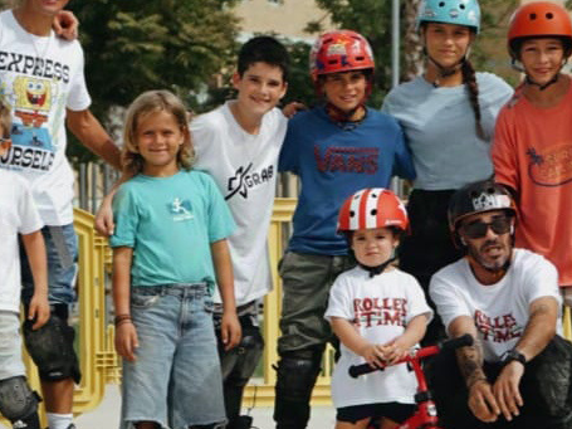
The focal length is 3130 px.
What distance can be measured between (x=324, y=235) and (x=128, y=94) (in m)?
44.2

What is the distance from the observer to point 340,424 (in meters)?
12.4

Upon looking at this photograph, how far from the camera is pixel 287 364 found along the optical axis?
1330cm

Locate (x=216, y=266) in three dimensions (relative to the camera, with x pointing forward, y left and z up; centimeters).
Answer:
(1300, 29, -21)

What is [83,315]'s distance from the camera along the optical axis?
16.2 metres

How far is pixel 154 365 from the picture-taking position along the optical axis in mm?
12723

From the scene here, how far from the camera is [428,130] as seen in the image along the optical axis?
13.3m

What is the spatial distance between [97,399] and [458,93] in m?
3.57

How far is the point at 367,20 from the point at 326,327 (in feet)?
200

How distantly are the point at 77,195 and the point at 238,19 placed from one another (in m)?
22.5

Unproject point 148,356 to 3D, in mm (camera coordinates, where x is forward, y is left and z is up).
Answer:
(12723, 556, -576)

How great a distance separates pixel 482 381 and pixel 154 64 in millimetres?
42996

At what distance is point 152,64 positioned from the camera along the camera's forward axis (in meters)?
54.8

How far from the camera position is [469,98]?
1327cm

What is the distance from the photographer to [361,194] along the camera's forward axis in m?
12.5

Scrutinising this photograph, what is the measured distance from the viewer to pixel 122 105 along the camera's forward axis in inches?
2269

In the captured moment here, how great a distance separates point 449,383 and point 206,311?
3.46ft

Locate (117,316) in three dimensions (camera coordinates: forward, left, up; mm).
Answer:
(12654, 680, -411)
